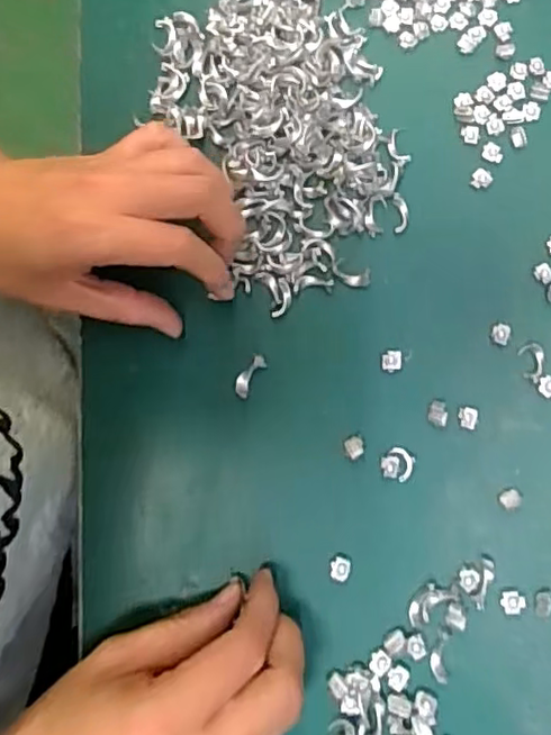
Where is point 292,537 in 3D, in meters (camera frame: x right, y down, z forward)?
(0.010, 0.071, 0.340)

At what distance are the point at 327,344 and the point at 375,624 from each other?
12.3cm

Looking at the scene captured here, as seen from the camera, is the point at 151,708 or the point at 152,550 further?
the point at 152,550

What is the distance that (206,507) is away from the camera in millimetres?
343

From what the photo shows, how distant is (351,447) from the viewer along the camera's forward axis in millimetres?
329

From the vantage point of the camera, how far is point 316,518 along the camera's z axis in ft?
1.11

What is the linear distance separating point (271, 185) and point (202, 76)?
0.07 m

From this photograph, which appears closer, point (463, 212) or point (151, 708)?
point (151, 708)

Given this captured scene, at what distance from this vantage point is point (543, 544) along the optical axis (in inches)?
12.86

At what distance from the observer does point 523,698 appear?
333 mm

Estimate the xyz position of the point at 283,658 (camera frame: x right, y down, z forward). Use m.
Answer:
(0.006, 0.108, 0.311)

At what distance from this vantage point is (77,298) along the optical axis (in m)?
0.30

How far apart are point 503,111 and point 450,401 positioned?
145 millimetres

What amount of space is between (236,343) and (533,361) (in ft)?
0.47

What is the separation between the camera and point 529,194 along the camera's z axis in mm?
315

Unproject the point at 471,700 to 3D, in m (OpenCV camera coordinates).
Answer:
(0.088, 0.137, 0.335)

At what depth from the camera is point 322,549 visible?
337 mm

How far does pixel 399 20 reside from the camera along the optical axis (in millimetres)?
313

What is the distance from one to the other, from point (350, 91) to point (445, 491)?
0.645 feet

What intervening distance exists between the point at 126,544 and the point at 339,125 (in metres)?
0.22
